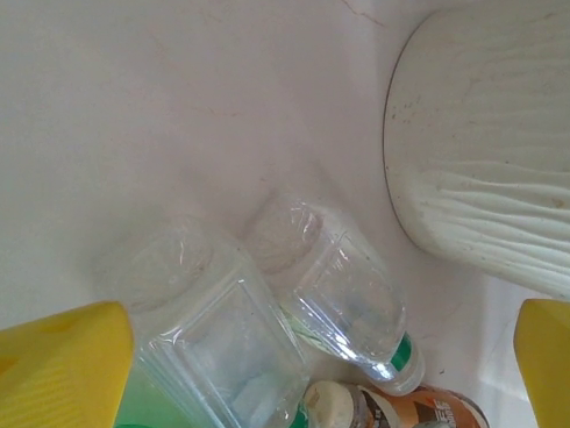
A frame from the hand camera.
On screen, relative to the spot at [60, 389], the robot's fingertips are higher.
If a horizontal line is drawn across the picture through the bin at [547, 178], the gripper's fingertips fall below it.
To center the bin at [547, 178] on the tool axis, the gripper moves 122 mm right and 46 mm down.
